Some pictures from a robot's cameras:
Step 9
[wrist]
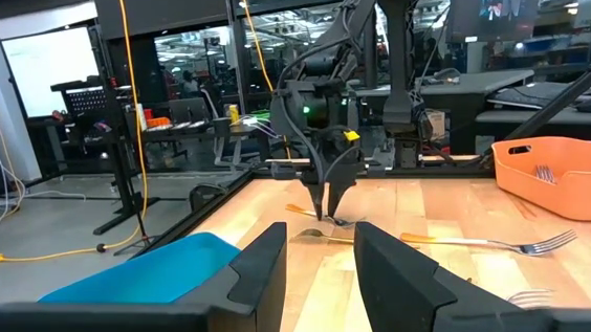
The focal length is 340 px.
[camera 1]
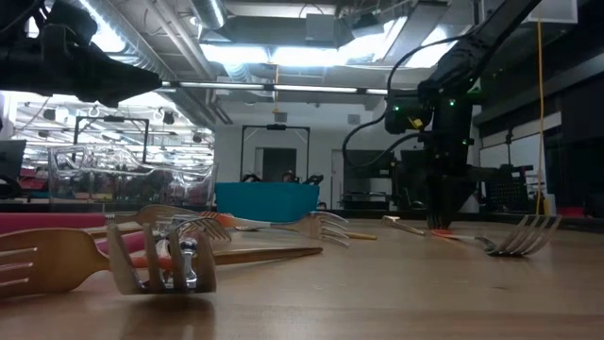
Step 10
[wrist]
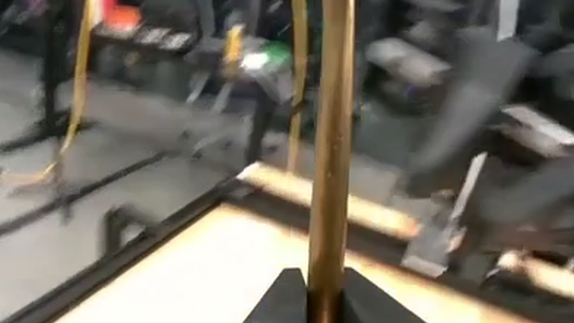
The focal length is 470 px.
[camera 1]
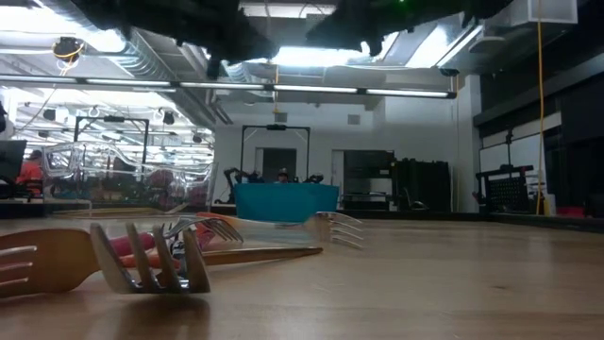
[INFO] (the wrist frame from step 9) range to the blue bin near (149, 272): 0.41 metres
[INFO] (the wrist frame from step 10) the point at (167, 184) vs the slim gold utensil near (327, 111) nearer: The slim gold utensil near (327, 111)
